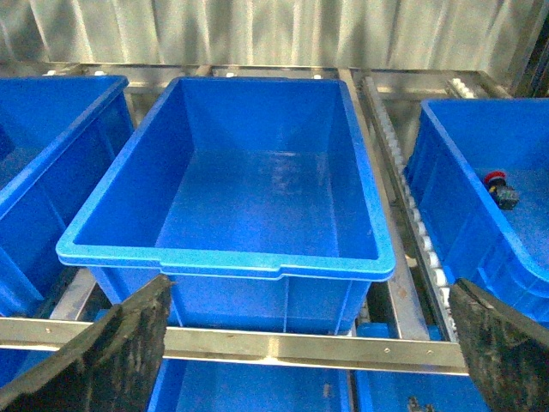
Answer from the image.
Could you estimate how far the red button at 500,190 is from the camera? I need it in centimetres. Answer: 66.1
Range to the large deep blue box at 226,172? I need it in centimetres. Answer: 74.0
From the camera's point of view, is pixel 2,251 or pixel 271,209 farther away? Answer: pixel 271,209
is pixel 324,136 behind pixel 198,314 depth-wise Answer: Yes.
